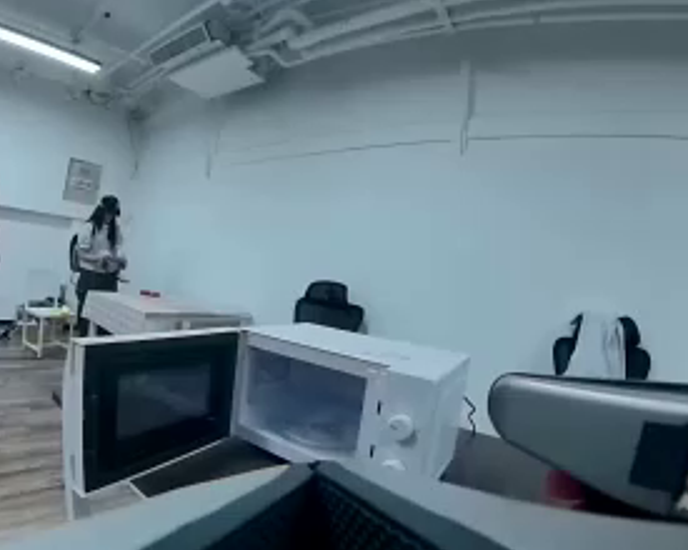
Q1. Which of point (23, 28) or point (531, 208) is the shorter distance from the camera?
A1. point (531, 208)

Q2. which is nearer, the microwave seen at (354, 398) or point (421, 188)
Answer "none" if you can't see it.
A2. microwave seen at (354, 398)

